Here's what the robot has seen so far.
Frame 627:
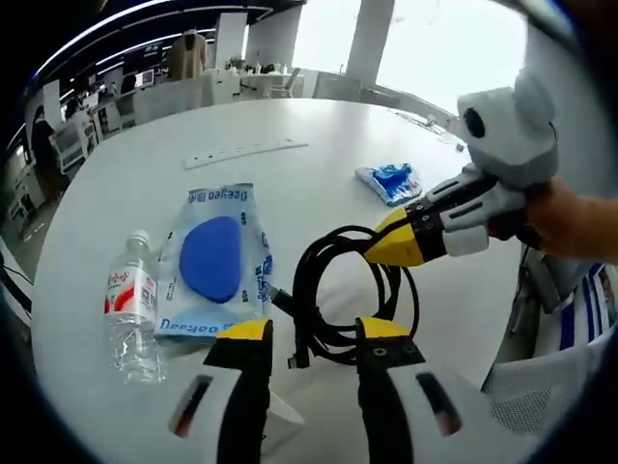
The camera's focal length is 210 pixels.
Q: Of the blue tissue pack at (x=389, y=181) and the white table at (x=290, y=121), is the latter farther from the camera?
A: Yes
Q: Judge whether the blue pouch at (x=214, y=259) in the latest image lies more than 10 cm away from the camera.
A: Yes
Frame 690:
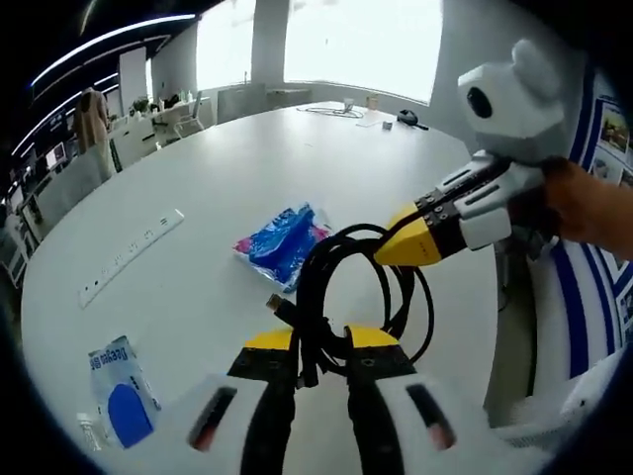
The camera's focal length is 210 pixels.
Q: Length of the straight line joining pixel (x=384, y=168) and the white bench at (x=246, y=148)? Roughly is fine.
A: 42 cm
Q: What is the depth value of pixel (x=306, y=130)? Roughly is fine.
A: 76 cm
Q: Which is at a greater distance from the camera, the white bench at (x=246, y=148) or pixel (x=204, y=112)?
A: Pixel (x=204, y=112)
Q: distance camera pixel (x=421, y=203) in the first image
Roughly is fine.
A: 15 cm
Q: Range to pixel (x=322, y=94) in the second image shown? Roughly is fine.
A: 196 cm
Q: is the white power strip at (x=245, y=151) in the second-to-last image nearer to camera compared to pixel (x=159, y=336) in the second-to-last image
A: No
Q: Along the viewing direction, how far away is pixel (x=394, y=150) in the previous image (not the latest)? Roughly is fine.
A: 56 cm
